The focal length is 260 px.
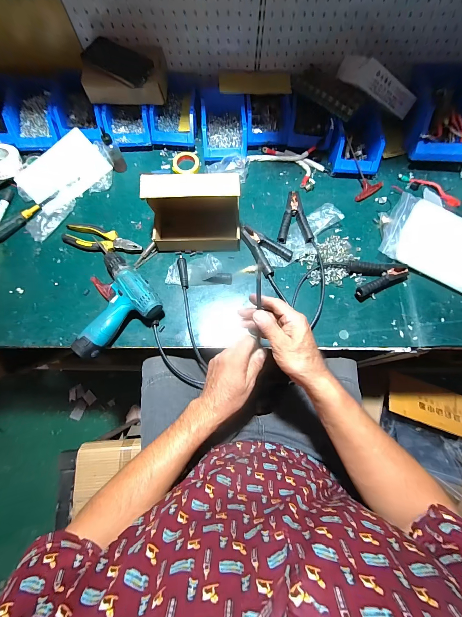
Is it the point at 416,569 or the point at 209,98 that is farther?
the point at 209,98

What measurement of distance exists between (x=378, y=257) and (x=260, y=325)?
16.94 inches

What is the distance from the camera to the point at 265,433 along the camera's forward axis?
510 millimetres

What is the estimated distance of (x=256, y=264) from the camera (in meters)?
0.62

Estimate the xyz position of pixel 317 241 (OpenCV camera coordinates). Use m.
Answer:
(0.214, -0.164, 0.645)

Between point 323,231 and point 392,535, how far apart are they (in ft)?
1.90

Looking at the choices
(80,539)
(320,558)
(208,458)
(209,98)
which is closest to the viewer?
(320,558)

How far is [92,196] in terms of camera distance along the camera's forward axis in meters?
0.69

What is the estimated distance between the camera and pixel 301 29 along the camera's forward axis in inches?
24.22

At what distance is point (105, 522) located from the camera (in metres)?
0.32

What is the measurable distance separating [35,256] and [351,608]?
31.35 inches

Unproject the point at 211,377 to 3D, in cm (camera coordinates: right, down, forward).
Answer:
(-3.3, 11.4, 43.2)

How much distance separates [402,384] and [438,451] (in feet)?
0.96

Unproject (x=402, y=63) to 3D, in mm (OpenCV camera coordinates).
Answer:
(437, -624, 667)

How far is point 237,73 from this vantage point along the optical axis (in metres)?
0.70

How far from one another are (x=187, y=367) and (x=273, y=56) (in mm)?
811

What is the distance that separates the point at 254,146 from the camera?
71.7cm

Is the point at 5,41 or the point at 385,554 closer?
the point at 385,554

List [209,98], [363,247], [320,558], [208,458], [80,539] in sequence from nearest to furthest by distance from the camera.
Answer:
[320,558]
[80,539]
[208,458]
[363,247]
[209,98]

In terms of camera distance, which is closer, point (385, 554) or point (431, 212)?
point (385, 554)

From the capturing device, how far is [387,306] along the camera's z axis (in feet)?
1.97

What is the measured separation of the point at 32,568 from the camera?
0.26 metres

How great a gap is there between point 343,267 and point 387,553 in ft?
1.70
